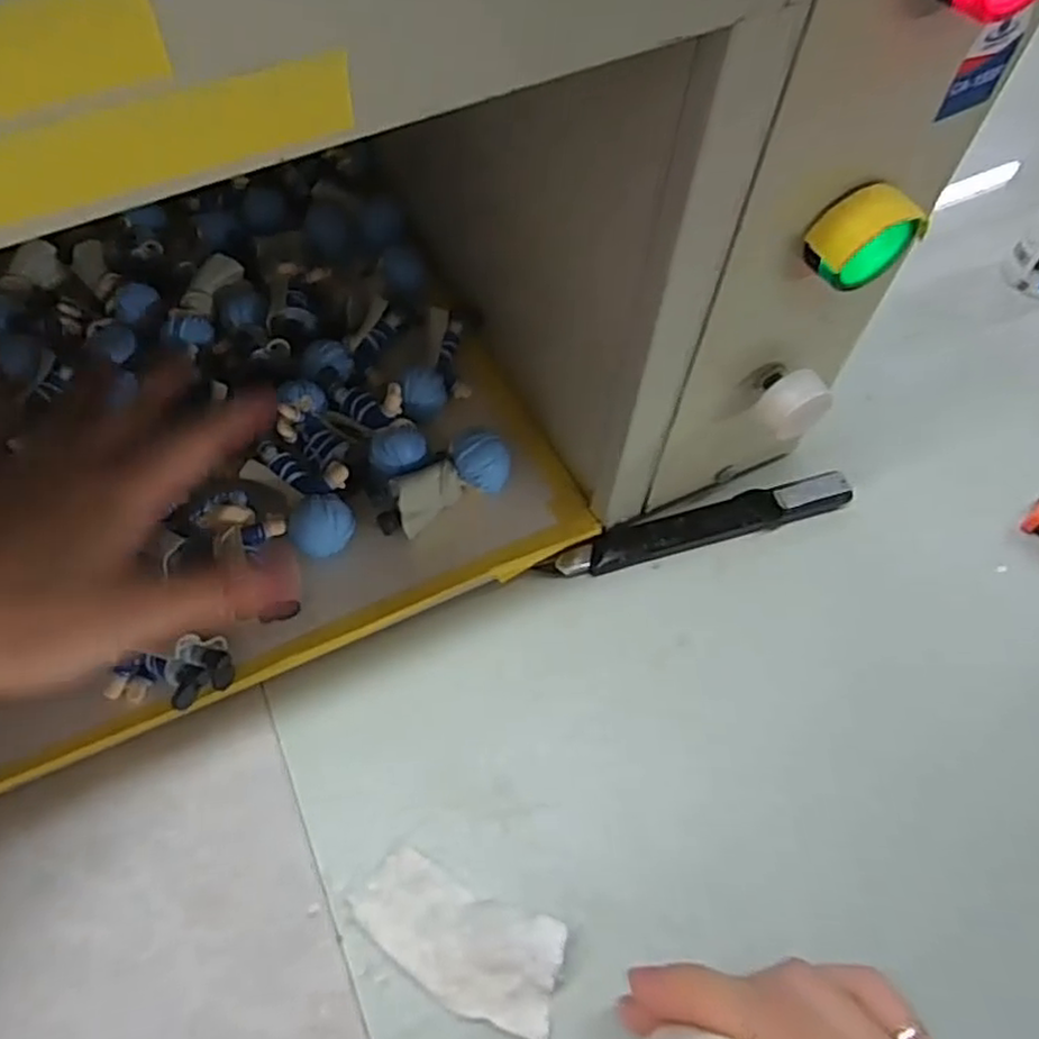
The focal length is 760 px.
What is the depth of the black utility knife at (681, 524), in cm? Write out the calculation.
Edges: (537, 568), (851, 487)
True size parallel to the image plane ~ 14.2 cm
Size in the image = sqrt((851 - 537)**2 + (568 - 487)**2) = 324 px
Depth = focal length * true size / size in the image = 760 * 14.2 / 324 = 33.3 cm
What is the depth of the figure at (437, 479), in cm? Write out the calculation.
Edges: (377, 519), (509, 448)
True size parallel to the image plane ~ 6.4 cm
Size in the image = sqrt((509 - 377)**2 + (519 - 448)**2) = 150 px
Depth = focal length * true size / size in the image = 760 * 6.4 / 150 = 32.4 cm
